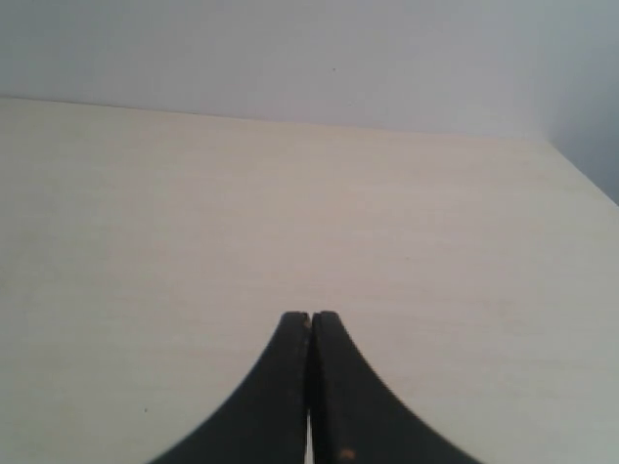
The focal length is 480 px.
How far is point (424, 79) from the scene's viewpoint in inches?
24.86

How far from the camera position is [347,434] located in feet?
0.227

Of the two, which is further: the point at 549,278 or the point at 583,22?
the point at 583,22

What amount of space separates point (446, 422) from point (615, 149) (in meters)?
0.601

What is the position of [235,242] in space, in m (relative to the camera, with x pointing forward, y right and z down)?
(0.428, -0.066, 0.010)

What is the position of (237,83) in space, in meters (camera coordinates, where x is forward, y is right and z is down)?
(0.625, -0.095, -0.194)

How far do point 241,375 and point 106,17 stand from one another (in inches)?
18.54

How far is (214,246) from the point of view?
0.422 metres

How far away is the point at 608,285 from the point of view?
0.437m

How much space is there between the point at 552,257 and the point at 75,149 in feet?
1.672

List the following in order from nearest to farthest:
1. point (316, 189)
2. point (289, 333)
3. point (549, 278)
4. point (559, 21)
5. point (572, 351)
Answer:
1. point (289, 333)
2. point (572, 351)
3. point (549, 278)
4. point (316, 189)
5. point (559, 21)

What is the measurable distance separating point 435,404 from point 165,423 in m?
0.166

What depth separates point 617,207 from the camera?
561mm

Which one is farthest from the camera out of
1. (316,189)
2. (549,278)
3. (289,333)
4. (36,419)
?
(316,189)

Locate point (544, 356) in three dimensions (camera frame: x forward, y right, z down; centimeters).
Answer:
(35.9, 17.1, 9.0)

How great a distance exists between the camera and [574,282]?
436 millimetres

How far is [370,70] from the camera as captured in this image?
621 millimetres

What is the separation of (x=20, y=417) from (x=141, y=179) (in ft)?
0.898

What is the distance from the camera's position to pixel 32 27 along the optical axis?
0.570 m

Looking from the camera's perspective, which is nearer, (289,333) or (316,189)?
(289,333)

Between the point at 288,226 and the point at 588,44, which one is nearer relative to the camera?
the point at 288,226

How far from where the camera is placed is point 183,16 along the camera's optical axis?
1.864ft

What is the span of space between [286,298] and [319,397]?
0.287 meters
